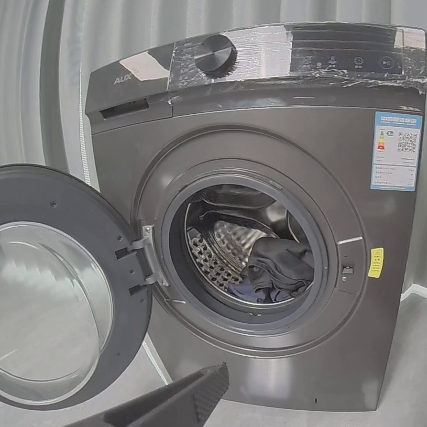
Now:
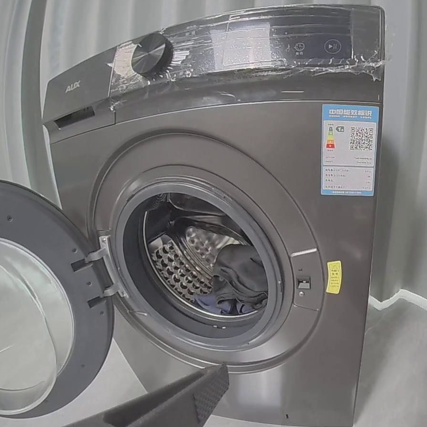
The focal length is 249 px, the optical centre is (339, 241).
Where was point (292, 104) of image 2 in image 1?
[350, 110]
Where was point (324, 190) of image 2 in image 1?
[374, 185]
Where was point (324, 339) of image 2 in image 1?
[361, 321]
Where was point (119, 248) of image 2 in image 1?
[164, 237]
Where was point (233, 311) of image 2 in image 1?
[267, 299]
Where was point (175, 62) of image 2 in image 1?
[239, 64]
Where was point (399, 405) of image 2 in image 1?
[417, 390]
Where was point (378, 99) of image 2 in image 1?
[422, 110]
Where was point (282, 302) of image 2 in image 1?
[325, 286]
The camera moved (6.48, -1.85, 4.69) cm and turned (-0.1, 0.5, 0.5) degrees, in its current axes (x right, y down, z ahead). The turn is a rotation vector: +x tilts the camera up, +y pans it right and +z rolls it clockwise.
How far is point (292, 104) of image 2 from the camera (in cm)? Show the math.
Match in image 1: (350, 110)
Lens distortion: too large to triangulate
Estimated depth ≈ 26.6 cm
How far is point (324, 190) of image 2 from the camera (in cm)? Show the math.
Match in image 1: (374, 185)
Lens distortion: small
With the camera's turn undone = (374, 185) rotated by (0.1, -0.5, -0.5) degrees = (371, 184)
Disparity in x = 371 - 324 = 47 px
Pixels from centre = 371 - 339 = 32 px
Depth = (focal length × move right - pixels from centre × move ahead) / disparity = (249 × 6.48 - 32 × 4.69) / 47 = (1613.52 - 150.08) / 47 = 1463.44 / 47 = 31.1 cm
